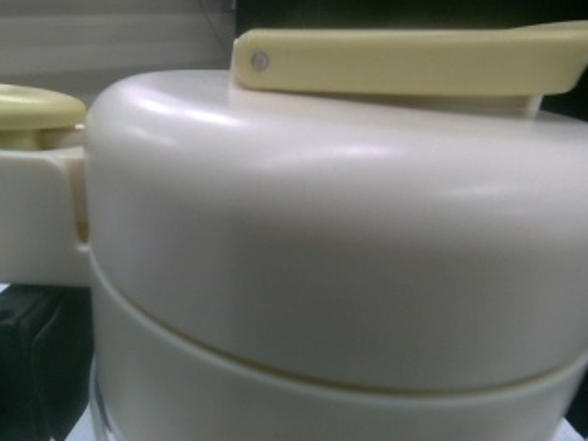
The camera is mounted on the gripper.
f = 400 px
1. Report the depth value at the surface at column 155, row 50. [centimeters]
Its depth is about 126.2 centimeters.
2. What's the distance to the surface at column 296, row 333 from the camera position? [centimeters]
It's about 4.5 centimeters away.
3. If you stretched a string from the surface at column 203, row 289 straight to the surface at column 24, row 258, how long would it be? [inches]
Best guess: 1.4 inches.
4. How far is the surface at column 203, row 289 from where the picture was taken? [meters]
0.046 meters, roughly.
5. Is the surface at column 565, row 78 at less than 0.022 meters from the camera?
no
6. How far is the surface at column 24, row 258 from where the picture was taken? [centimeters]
Looks like 6.1 centimeters.
